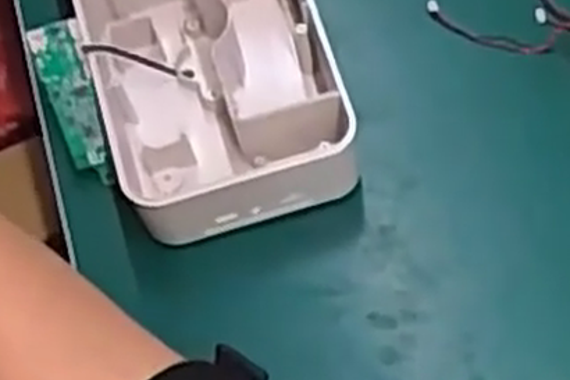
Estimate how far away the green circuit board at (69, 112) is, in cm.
45.4
